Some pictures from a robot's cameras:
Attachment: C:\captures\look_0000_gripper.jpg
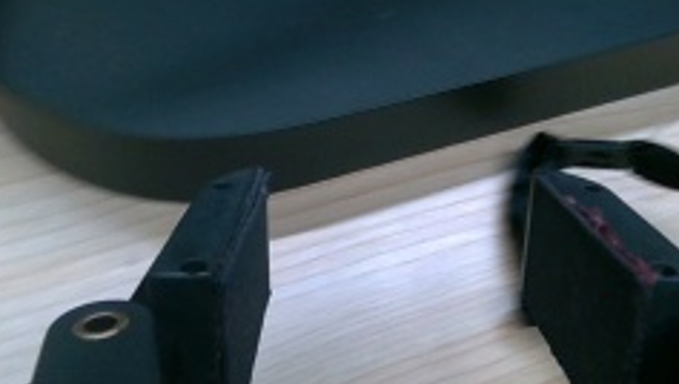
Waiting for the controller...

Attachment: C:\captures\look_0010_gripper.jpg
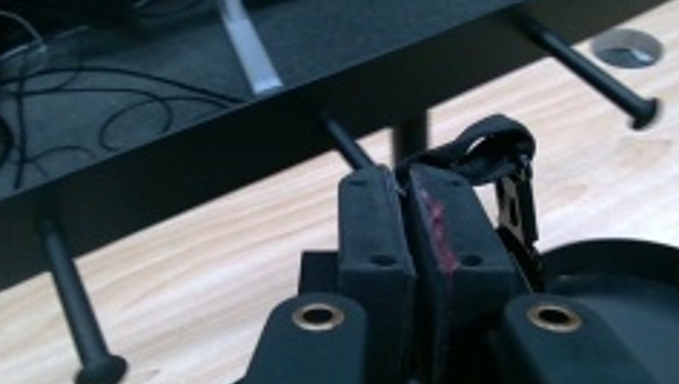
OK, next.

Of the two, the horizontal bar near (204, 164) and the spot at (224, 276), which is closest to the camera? the horizontal bar near (204, 164)
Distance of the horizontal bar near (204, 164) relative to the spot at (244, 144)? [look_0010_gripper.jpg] 10 mm
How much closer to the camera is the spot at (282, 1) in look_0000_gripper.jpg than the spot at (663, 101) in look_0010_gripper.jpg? 188 mm
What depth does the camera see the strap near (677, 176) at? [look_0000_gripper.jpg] 183 mm
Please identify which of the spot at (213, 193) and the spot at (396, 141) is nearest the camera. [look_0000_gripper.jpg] the spot at (213, 193)
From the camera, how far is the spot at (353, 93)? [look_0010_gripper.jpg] 149 mm
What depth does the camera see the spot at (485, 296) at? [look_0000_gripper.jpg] 164 mm
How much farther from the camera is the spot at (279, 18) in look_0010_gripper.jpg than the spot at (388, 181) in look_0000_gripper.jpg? 1505 mm
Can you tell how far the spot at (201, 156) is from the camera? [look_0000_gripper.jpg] 154 mm
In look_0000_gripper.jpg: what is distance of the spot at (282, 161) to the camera 163 mm
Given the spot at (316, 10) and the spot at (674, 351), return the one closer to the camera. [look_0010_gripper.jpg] the spot at (674, 351)
